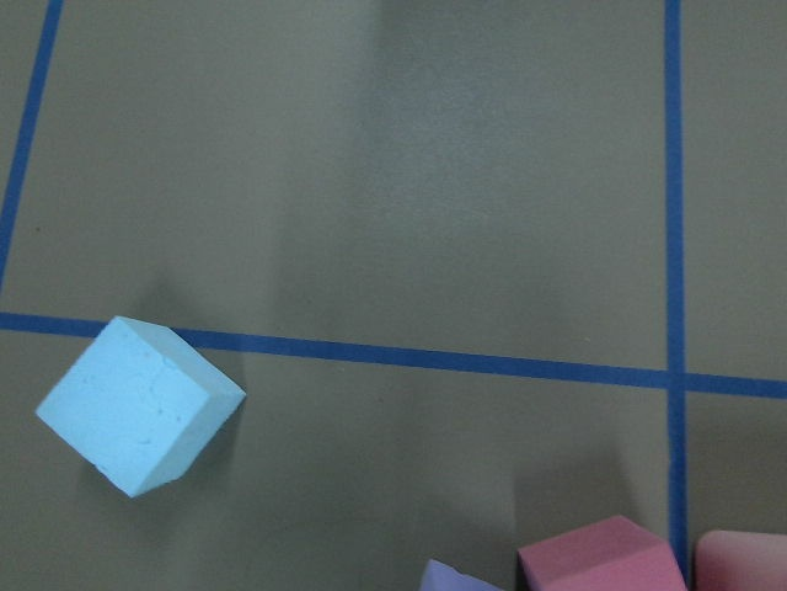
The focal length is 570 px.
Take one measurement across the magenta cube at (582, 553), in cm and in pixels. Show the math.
Real span ≈ 7.7 cm
Edge pixels: (519, 553), (672, 553)
Apparent span = 672 - 519 = 153 px
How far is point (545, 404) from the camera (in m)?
0.316
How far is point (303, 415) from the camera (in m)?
0.319
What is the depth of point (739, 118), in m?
0.339
